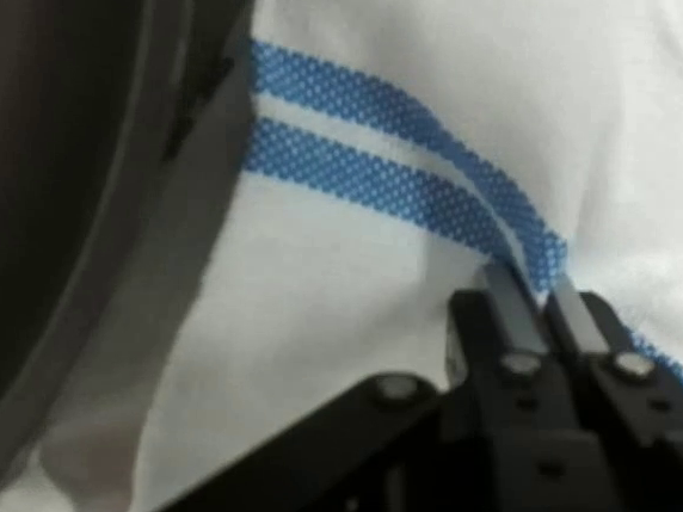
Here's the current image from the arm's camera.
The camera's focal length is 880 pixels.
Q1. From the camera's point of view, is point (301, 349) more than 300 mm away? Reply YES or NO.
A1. NO

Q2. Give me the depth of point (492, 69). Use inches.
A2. 6 in

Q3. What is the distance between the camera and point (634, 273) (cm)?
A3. 18 cm

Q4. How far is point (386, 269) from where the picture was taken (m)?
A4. 0.17 m

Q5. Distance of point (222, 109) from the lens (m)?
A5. 0.18 m

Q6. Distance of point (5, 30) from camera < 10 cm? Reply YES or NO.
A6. NO

